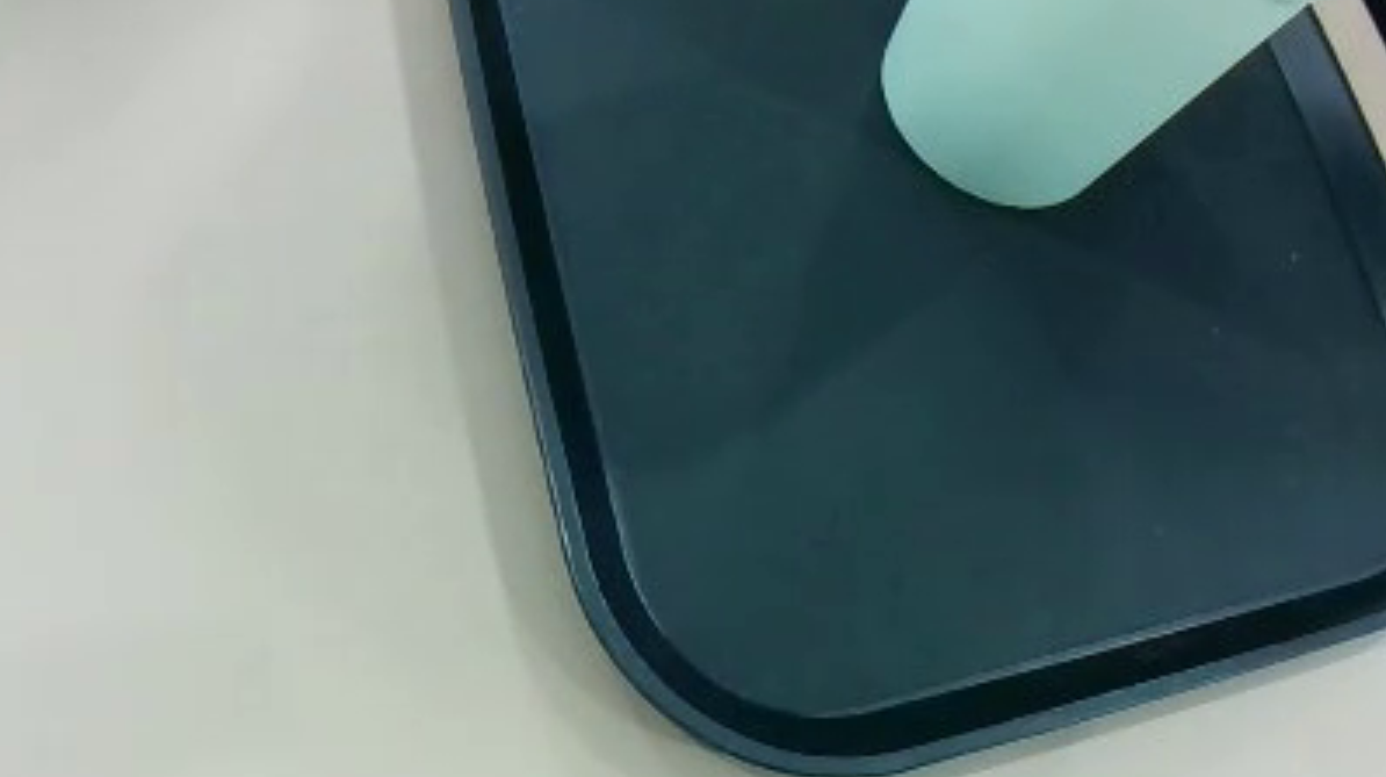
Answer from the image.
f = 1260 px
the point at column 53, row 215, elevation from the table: 0 centimetres
